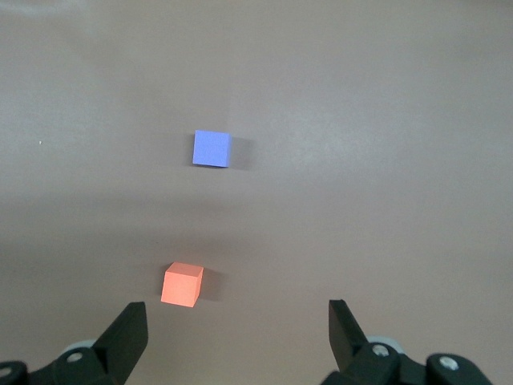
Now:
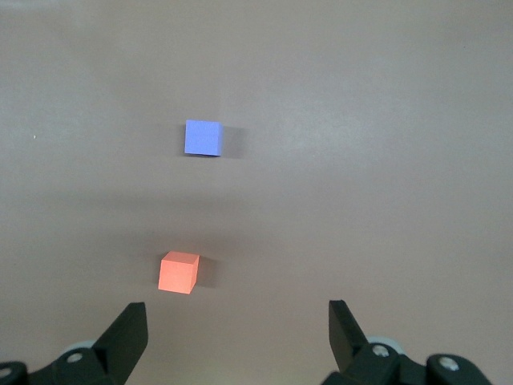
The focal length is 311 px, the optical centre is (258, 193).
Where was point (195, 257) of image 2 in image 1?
[200, 269]
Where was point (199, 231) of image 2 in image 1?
[205, 242]
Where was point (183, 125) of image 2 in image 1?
[191, 135]
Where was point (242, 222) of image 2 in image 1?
[248, 235]
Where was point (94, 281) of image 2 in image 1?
[95, 291]
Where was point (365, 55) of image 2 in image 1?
[377, 70]
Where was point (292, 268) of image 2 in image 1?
[297, 282]
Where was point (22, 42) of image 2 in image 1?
[32, 48]
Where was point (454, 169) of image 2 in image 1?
[463, 186]
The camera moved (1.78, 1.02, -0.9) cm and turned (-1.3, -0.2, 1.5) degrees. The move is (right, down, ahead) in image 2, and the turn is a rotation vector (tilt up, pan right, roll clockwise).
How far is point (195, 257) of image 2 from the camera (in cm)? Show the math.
In image 1: (200, 269)
Lens distortion: small
Corrected for the turn = (200, 269) rotated by (1.3, 0.2, -1.5) degrees = (203, 263)
Parallax in x = 203 - 195 = 8 px, too small to triangulate
Estimated depth ~ 64.0 cm
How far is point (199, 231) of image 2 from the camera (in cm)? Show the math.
In image 1: (205, 242)
Lens distortion: small
Corrected for the turn = (205, 242) rotated by (1.3, 0.2, -1.5) degrees = (207, 236)
Parallax in x = 207 - 199 = 8 px, too small to triangulate
Estimated depth ~ 64.5 cm
